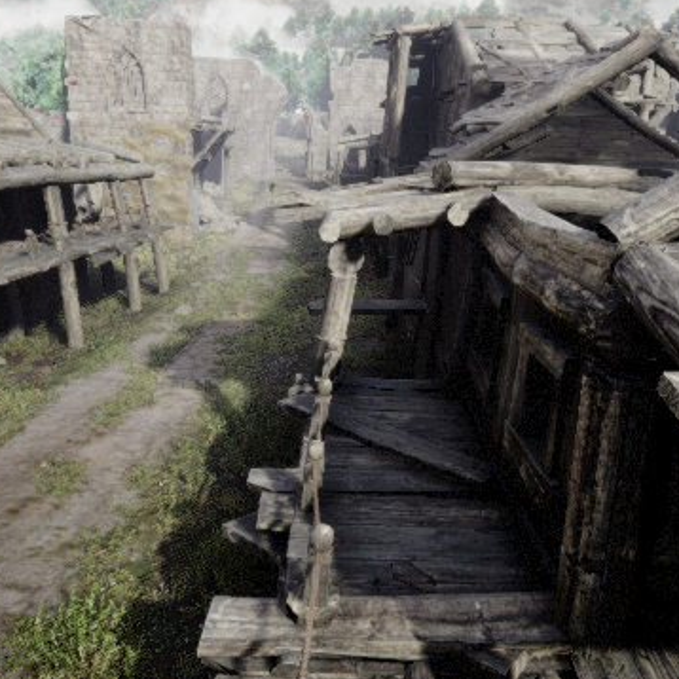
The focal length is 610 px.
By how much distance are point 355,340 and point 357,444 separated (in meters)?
11.1

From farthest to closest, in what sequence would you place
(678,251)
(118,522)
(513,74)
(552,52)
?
(552,52) → (513,74) → (118,522) → (678,251)

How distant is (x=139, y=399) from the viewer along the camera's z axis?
13.8 meters

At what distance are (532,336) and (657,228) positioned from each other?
174 centimetres

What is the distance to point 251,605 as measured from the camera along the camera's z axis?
5.42 m

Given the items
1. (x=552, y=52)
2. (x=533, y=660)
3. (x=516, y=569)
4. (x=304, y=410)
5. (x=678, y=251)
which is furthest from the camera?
(x=552, y=52)

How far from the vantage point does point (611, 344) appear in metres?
4.50

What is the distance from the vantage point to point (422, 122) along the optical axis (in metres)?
28.3

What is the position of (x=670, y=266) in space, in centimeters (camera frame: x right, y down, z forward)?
(225, -51, 411)

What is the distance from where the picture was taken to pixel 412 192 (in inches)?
388

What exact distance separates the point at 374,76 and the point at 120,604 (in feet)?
174

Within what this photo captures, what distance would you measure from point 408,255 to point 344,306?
829 centimetres

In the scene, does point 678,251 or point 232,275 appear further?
point 232,275

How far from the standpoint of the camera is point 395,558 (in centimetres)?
600

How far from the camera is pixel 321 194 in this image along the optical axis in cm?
1006

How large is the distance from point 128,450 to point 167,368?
449 centimetres

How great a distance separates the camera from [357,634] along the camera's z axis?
16.7 feet

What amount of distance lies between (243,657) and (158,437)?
7.44 metres

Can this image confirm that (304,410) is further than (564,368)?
Yes

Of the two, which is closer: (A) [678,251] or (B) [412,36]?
(A) [678,251]

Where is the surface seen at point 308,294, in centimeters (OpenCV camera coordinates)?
(-125, -188, 2429)

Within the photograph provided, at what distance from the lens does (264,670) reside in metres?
5.01

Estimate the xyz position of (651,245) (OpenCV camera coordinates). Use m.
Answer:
(2.29, -0.71, 4.42)
